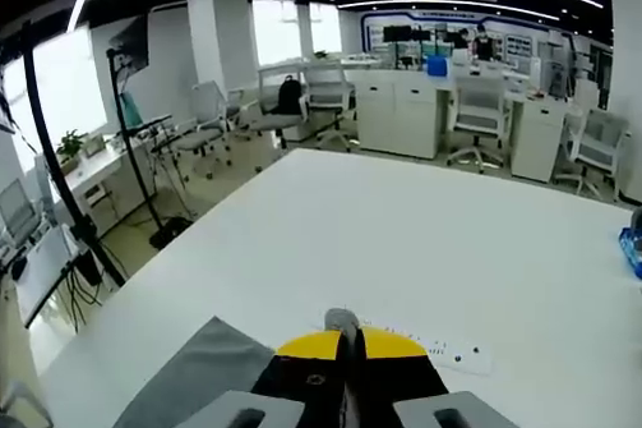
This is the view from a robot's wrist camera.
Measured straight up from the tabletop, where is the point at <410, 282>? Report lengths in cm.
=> It's 0.0 centimeters up.
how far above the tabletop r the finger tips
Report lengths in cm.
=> The tips are 26.4 centimeters up.
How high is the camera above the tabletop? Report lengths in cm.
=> It's 38.4 centimeters up.
